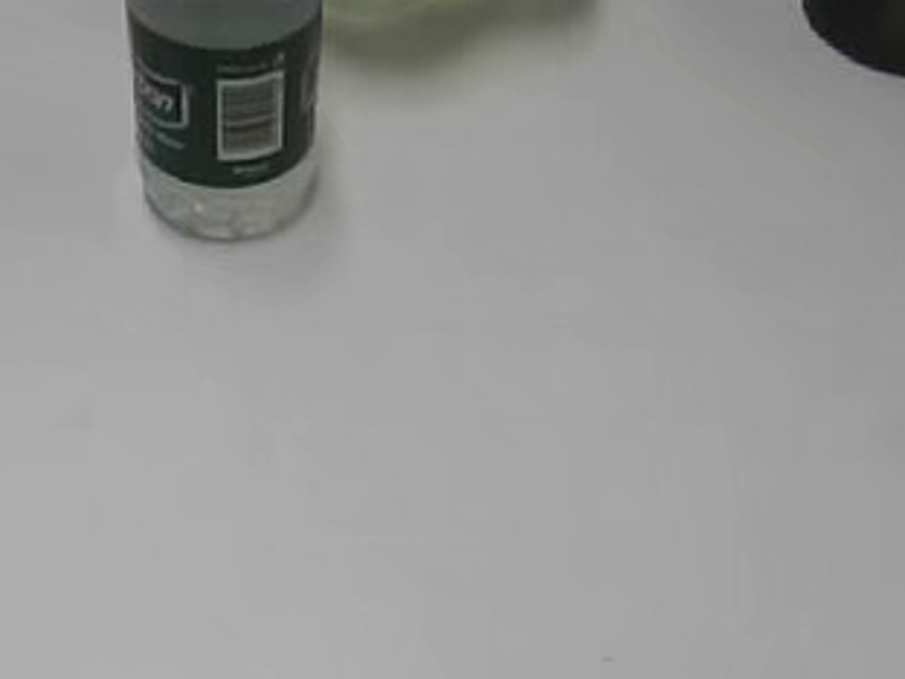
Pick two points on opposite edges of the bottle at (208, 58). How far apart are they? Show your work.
True size ≈ 5.6 cm
Edges: (131, 58), (320, 58)
Apparent size = 320 - 131 = 189 px
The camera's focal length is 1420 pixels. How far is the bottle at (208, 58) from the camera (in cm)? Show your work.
Depth = focal length × true size / apparent size = 1420 × 5.6 / 189 = 42.1 cm
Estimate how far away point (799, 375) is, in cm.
44.1
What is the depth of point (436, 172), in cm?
49.0
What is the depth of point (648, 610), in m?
0.391
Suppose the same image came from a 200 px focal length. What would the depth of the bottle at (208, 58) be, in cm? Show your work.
Depth = focal length × true size / apparent size = 200 × 5.6 / 189 = 5.9 cm
